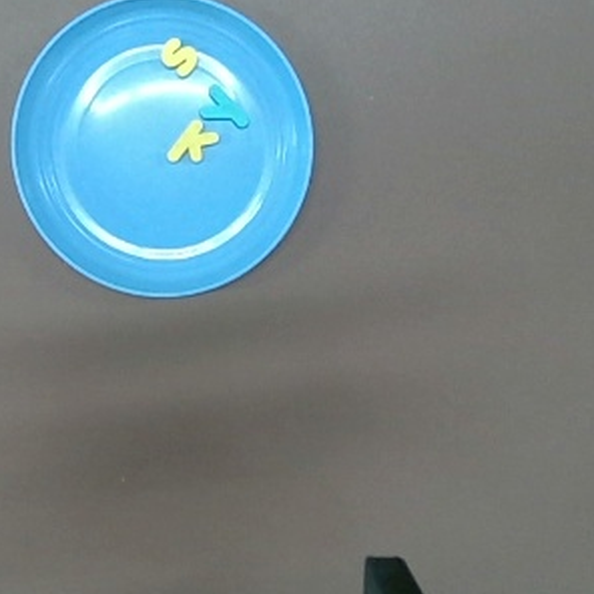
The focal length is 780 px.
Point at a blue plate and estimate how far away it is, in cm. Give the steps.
Pixel: (161, 131)
Opposite edges: (13, 144), (312, 144)
Span in the image = 312 - 13 = 299 px
Physical span ≈ 19.6 cm
Depth = focal length * physical span / span in the image = 780 * 19.6 / 299 = 51.1 cm
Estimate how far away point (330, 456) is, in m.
0.56
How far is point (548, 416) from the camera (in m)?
0.56
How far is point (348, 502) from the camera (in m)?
0.57
